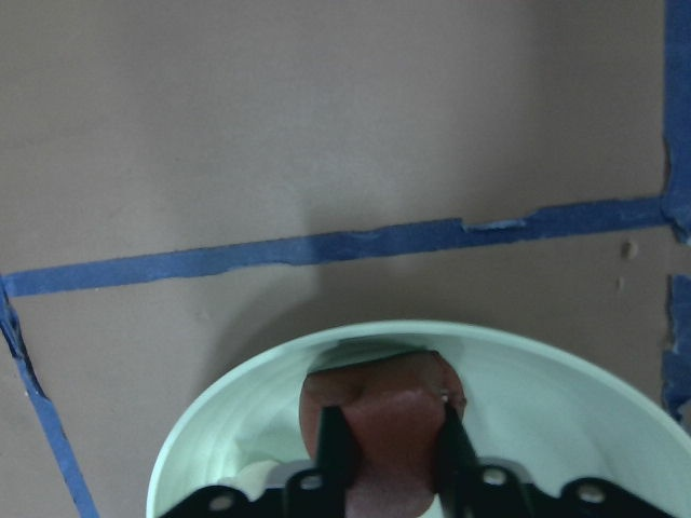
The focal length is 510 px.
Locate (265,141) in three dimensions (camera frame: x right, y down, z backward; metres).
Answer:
(-0.029, -0.038, -0.163)

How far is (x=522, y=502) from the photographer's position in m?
0.107

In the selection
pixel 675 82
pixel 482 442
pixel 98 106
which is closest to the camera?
pixel 675 82

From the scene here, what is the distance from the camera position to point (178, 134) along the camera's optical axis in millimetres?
165

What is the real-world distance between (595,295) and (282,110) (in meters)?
0.118

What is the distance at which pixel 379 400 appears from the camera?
0.148 metres

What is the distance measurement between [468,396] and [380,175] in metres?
0.088

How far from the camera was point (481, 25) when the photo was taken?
14.2cm

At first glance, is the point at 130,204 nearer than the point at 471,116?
No

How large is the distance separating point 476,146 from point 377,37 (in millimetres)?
44

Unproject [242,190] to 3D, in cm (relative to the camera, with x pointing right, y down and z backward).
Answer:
(-3.8, -2.3, -17.0)

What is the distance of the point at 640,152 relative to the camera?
149mm

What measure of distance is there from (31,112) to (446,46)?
0.452 ft

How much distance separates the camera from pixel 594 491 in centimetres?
11.1

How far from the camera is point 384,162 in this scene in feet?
0.523

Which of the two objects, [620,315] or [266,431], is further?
[266,431]

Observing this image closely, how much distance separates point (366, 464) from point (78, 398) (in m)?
0.136

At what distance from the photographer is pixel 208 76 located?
0.516 ft

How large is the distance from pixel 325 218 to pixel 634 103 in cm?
9.8

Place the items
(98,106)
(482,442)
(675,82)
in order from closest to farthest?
(675,82), (98,106), (482,442)

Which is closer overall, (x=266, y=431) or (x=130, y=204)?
(x=130, y=204)

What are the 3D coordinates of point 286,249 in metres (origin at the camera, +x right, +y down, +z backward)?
(-0.024, -0.003, -0.176)

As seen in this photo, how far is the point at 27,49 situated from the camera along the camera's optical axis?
16.2 centimetres
